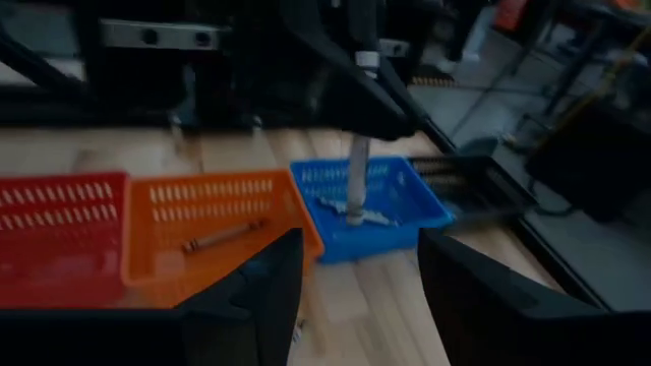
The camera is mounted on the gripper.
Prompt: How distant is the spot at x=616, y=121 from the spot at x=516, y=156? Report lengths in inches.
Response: about 26.5 in

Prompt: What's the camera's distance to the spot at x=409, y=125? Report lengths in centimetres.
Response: about 13.0 cm

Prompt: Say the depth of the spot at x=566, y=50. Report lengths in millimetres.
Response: about 3299 mm

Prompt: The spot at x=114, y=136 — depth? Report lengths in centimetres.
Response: about 41.2 cm

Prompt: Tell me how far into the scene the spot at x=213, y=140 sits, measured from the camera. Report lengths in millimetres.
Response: about 449 mm

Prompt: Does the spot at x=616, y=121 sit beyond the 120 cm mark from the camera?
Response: yes

